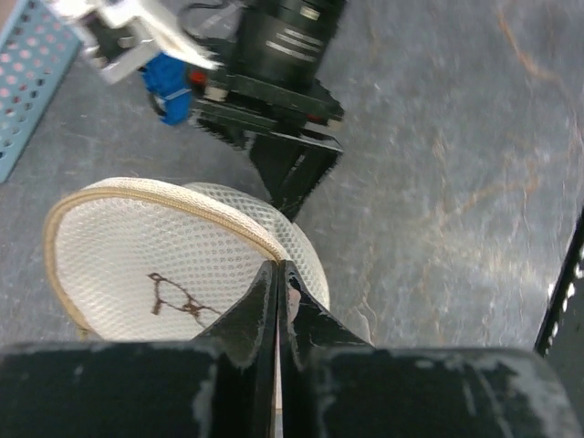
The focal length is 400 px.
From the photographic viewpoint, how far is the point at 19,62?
0.39 metres

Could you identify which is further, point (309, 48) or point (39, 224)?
point (39, 224)

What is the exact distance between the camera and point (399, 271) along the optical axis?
33.6 cm

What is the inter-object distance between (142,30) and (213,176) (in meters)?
0.19

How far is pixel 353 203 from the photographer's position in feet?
1.16

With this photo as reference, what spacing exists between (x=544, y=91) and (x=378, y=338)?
10.10 inches

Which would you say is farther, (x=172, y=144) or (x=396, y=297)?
(x=172, y=144)

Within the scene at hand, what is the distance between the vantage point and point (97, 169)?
41.2 centimetres

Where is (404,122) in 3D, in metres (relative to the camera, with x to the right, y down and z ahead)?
(0.102, -0.088, 0.361)

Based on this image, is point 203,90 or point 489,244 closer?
point 203,90

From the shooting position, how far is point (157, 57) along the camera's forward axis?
38.5 centimetres

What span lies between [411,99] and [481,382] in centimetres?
36.7

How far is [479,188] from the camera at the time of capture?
337 millimetres

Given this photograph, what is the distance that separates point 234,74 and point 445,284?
23.5 cm

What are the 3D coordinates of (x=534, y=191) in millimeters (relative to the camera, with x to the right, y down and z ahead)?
(200, -23, 329)

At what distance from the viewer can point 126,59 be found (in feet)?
0.70

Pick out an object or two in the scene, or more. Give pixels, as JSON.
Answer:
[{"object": "laundry bag", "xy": [155, 265]}]

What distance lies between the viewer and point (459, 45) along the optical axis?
14.41 inches
